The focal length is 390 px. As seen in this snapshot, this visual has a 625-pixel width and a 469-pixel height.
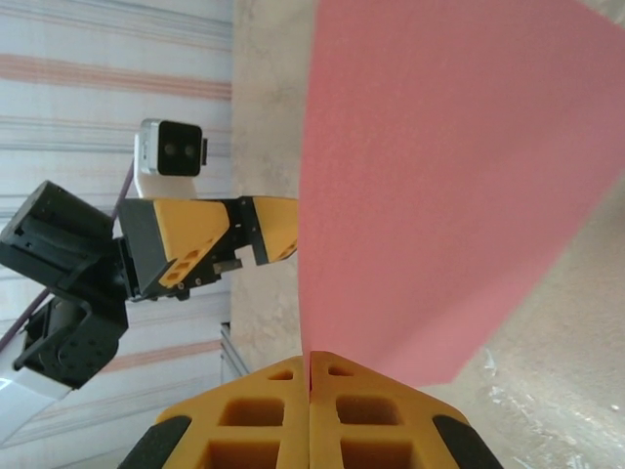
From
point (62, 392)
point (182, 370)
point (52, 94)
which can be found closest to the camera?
point (62, 392)

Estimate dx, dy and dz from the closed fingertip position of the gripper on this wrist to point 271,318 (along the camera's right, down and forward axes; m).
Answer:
(-0.058, 0.094, 0.480)

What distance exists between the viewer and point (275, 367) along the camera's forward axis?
82 millimetres

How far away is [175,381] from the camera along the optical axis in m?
0.80

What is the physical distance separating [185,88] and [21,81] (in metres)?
0.23

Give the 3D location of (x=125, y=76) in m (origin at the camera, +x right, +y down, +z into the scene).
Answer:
(-0.300, -0.252, 0.620)

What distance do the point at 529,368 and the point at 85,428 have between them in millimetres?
821

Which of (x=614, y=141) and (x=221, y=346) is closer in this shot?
(x=614, y=141)

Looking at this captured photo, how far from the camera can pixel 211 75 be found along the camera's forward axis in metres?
0.68

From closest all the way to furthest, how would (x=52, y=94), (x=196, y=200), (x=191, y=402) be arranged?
(x=191, y=402), (x=196, y=200), (x=52, y=94)

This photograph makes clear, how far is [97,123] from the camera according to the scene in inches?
24.43

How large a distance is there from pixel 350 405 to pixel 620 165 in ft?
0.60

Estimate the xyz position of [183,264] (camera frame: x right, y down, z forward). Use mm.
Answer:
(-75, 19, 227)

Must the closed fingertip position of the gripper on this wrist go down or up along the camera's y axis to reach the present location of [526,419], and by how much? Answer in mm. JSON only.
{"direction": "down", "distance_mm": 77}

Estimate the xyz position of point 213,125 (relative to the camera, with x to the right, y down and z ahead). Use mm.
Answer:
(-177, -195, 702)

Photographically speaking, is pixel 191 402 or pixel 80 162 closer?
pixel 191 402

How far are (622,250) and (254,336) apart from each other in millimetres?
558

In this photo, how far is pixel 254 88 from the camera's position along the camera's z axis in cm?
57.7

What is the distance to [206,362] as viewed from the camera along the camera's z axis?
82.5cm

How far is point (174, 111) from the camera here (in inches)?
26.24

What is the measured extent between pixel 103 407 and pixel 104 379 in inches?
2.40

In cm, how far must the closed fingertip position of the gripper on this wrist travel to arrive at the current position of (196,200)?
15.0

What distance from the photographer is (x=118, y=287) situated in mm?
331

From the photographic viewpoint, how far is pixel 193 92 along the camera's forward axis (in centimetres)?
67.2

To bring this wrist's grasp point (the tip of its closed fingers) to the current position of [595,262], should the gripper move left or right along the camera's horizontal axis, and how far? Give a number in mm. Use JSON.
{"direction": "right", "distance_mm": 140}

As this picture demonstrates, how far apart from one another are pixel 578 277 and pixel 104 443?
2.906ft
